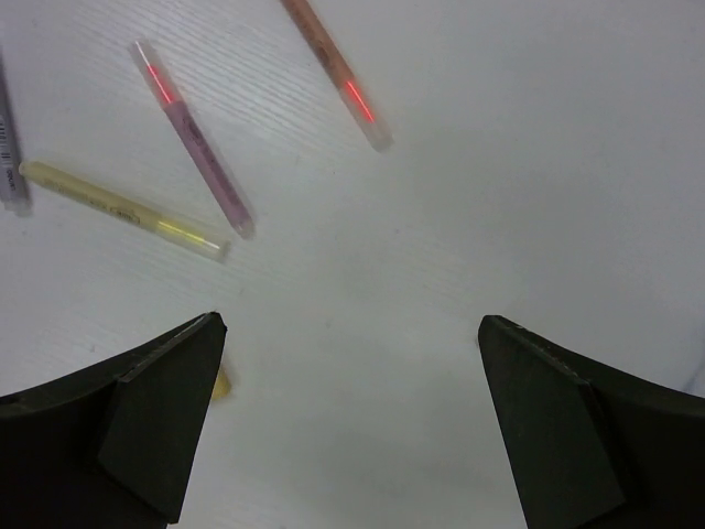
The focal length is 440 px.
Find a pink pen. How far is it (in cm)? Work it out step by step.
Pixel: (145, 57)
Edge pixels: (136, 41), (248, 235)
Span in the image = √((248 − 136)² + (235 − 41)²) = 224 px
Physical span ≈ 12.6 cm
Depth = focal length × physical span / span in the image = 440 × 12.6 / 224 = 24.8 cm
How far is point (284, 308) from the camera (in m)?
0.256
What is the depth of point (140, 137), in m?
0.245
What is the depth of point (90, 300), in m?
0.249
